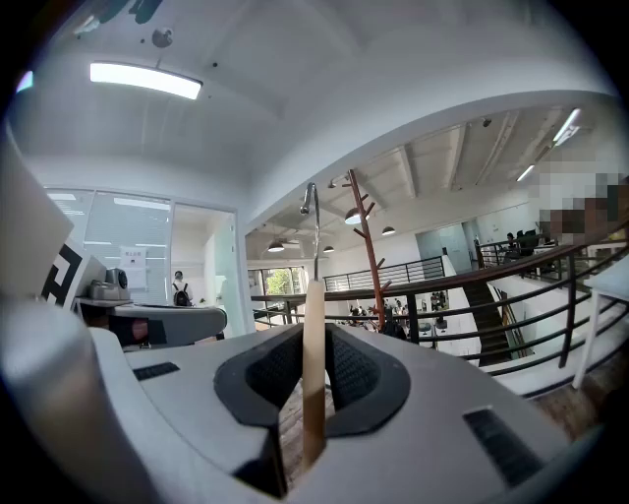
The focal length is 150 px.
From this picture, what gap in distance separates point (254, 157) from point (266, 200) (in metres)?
1.236

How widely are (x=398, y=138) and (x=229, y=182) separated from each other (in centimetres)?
258.3

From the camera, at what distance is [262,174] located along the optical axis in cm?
218.2

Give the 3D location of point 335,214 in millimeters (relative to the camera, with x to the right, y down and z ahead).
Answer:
(761, -1491, 5828)

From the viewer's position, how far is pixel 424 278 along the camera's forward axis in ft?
18.846

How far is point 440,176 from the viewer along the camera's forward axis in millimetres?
4240

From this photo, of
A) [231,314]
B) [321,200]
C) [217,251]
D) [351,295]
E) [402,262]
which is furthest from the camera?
[402,262]

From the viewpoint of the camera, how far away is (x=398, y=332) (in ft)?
2.113

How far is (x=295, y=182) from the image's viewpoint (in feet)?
5.404

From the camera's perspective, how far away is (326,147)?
4.504 ft

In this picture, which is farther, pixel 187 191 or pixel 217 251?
pixel 217 251

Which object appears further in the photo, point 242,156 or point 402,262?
point 402,262

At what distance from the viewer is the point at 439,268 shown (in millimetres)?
5374

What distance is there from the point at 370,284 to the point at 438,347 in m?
4.180

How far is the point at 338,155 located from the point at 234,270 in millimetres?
2117

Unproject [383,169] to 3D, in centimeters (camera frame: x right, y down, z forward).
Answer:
(201.9, -245.0, 392.1)

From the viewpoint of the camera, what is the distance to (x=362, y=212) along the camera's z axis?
798mm
